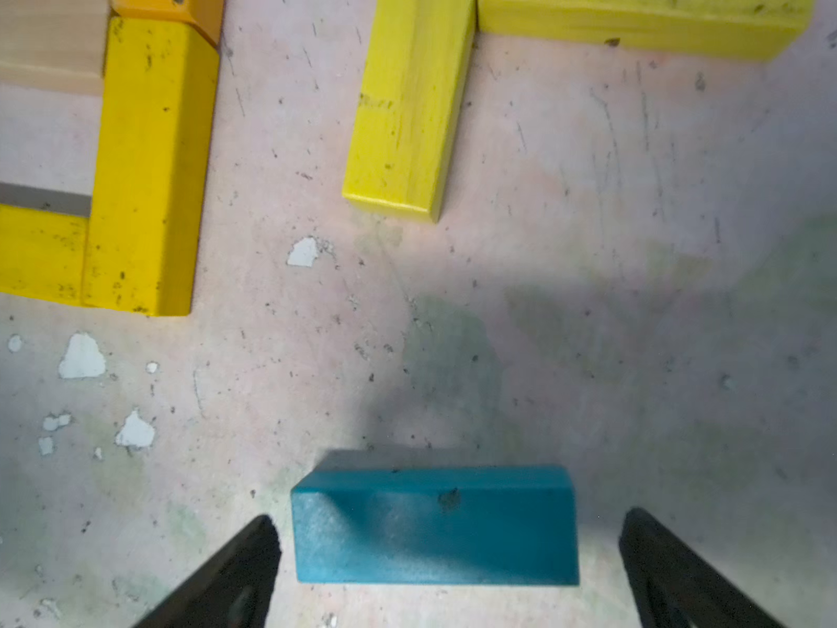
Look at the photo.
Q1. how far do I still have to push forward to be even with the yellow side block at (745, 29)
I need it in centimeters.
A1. 6.2 cm forward.

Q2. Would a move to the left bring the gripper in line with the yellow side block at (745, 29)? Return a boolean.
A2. false

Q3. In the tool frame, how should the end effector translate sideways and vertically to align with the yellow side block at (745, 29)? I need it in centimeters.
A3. 8.5 cm right, then 11.3 cm up.

